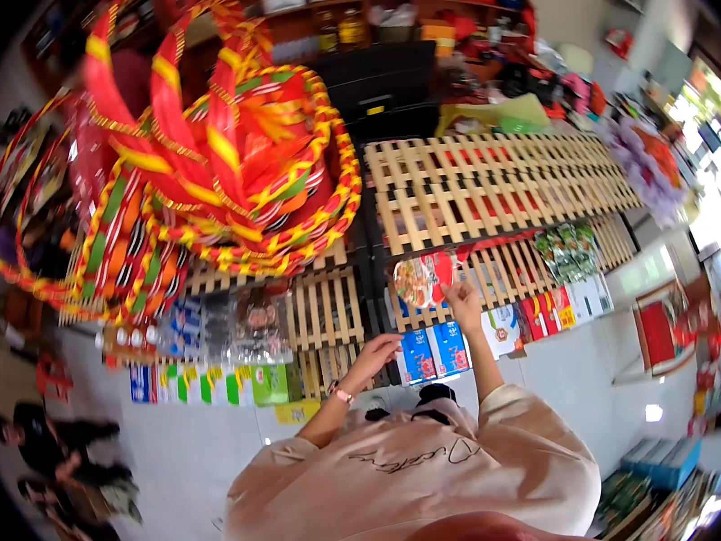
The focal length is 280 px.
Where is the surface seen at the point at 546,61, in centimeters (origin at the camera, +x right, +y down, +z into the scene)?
(153.8, -176.7, 140.5)

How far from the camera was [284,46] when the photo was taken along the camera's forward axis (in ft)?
4.648

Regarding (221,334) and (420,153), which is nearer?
(420,153)

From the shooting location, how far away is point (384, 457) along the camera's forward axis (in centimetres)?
28.8

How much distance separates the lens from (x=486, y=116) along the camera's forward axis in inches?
47.27

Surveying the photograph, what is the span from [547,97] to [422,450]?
2143mm

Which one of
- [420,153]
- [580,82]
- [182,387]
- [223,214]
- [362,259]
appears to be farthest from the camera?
[580,82]

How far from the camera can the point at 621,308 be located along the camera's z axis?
1.333 m

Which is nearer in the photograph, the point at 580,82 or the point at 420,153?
the point at 420,153

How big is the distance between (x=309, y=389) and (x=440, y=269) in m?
0.764

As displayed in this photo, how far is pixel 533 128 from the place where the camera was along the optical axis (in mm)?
1153

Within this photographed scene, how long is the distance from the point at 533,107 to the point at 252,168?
1343 mm

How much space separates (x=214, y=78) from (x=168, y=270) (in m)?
0.354

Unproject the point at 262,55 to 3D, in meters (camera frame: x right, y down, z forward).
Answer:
(-0.210, -0.448, 0.422)

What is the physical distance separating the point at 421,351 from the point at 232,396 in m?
0.724

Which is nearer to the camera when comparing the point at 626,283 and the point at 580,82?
the point at 580,82

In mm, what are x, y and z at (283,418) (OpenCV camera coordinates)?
(-360, 675, 1102)

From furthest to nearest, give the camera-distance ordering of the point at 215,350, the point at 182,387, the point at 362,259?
the point at 182,387 → the point at 215,350 → the point at 362,259

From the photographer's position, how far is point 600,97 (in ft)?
4.391

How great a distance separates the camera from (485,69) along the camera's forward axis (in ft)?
4.611

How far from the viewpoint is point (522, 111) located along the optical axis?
1010mm

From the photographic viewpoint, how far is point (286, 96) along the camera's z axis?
18.47 inches

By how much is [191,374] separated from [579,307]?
1663 millimetres
